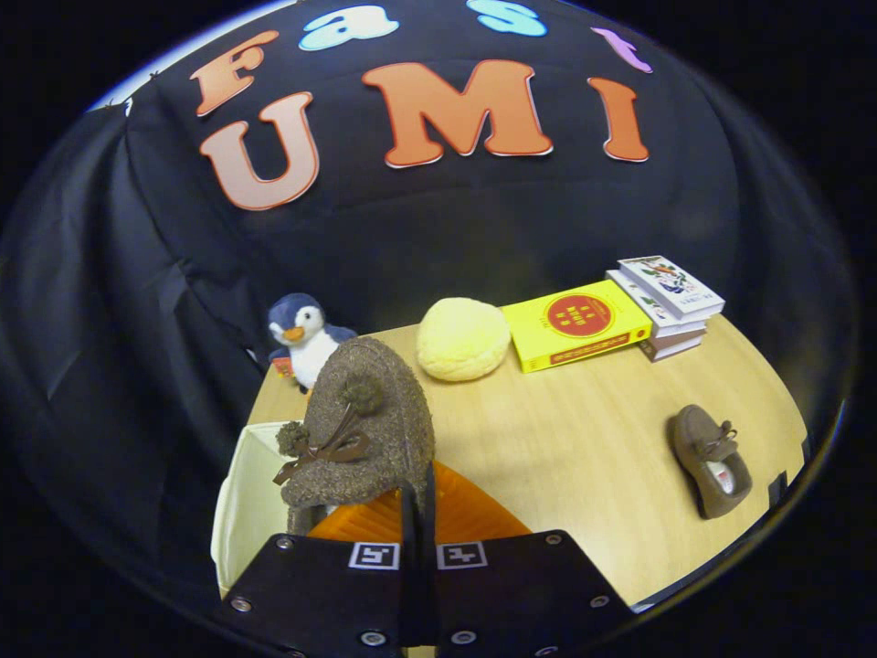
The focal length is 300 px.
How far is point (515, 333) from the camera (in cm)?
54.4
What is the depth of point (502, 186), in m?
0.552
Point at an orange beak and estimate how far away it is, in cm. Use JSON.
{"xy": [293, 334], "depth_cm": 47.3}
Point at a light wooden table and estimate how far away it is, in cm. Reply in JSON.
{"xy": [558, 440], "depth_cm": 38.5}
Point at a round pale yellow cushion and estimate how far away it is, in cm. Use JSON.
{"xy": [463, 339], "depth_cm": 46.4}
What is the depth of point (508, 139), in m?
0.464
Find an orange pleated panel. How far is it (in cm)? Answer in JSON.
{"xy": [458, 516], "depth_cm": 8.7}
